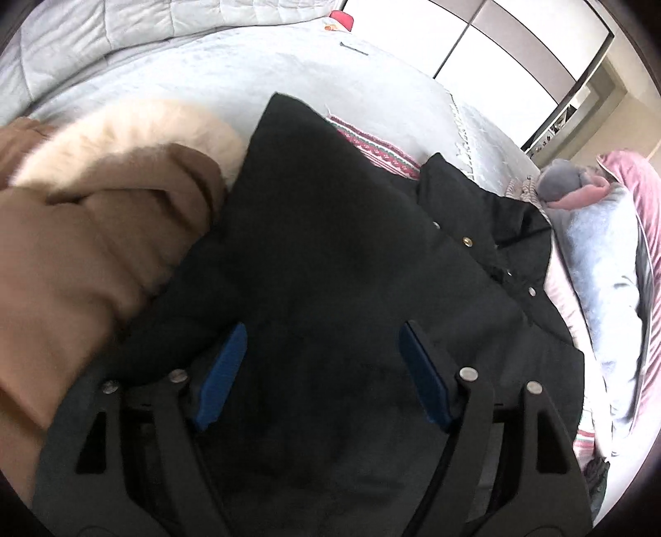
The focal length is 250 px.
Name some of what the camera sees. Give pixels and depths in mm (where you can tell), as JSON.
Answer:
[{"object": "black coat", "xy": [339, 256], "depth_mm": 138}, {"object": "tan coat", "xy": [83, 256]}]

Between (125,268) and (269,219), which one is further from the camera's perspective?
(269,219)

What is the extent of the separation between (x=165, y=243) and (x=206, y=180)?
0.04 metres

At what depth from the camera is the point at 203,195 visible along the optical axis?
0.387ft

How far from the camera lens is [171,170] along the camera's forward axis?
0.10 m

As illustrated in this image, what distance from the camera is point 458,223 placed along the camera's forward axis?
25.8 centimetres

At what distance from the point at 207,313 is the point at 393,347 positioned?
10.2 cm

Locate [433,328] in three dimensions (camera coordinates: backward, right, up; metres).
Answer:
(-0.156, 0.074, -0.041)

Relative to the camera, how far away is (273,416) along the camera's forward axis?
0.343 feet

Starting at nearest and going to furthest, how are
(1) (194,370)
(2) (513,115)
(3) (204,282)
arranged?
(1) (194,370) → (3) (204,282) → (2) (513,115)

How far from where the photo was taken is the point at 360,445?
4.27 inches

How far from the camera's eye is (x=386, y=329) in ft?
0.46

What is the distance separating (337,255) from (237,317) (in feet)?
0.20

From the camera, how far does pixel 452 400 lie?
0.205 feet

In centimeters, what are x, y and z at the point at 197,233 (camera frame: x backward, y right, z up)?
(-11.6, -6.2, 1.7)

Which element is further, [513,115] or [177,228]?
[513,115]

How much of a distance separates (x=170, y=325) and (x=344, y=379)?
88mm

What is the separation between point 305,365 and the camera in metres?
0.12
